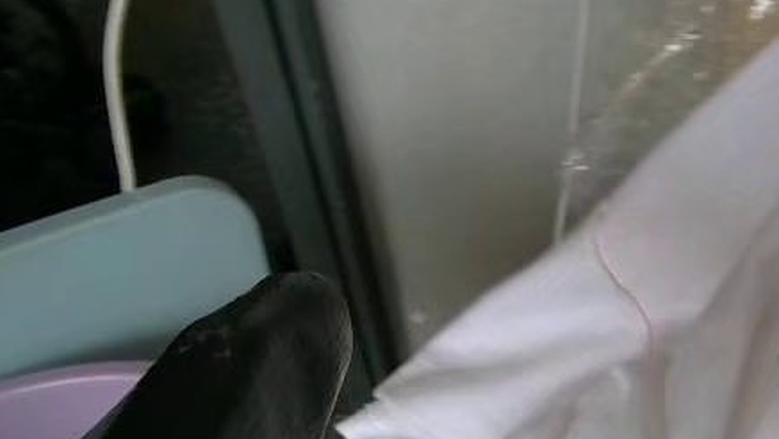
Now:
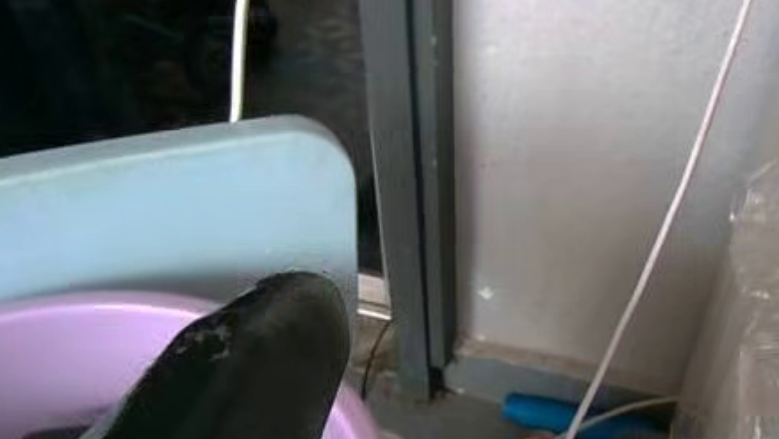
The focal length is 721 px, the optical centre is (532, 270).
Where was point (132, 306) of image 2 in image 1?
[62, 381]
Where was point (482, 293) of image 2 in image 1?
[413, 318]
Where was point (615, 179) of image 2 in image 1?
[515, 183]
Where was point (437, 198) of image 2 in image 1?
[350, 236]
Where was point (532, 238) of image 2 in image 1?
[449, 255]
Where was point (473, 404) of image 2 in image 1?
hidden
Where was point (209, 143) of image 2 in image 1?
[108, 216]
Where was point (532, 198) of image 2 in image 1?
[441, 218]
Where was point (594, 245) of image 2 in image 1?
[509, 249]
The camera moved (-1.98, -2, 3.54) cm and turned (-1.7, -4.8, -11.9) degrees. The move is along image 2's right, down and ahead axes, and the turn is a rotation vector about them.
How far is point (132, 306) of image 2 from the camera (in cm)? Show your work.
Match in image 1: (62, 381)
Lens distortion: small
With the camera's turn undone = (62, 381) rotated by (1.7, 4.8, 11.9) degrees = (135, 266)
Disparity in y = 266 − 306 = -40 px
Pixels from centre = 266 − 270 = -4 px
Depth = (focal length × move down − pixels from centre × move ahead) / disparity = (721 × (-2) − (-4) × 3.54) / (-40) = (-1442 − (-14.16)) / (-40) = -1427.84 / (-40) = 35.7 cm
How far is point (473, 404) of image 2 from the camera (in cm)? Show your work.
Match in image 1: hidden, so can't triangulate
Depth by eye ≈ 103.3 cm
